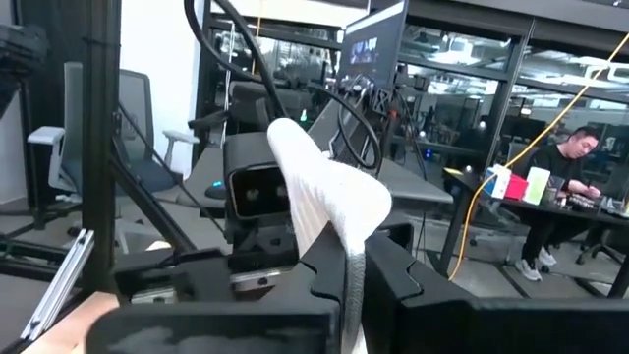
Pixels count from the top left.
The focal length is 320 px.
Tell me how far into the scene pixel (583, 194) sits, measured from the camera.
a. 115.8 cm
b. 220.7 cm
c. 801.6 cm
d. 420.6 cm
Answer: b
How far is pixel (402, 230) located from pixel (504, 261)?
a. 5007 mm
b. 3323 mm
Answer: b
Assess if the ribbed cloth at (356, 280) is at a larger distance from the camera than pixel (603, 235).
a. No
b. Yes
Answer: a
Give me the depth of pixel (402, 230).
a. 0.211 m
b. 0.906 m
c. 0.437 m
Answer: a
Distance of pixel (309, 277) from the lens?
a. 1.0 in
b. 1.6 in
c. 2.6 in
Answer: c
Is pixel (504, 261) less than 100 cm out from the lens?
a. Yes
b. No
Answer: b
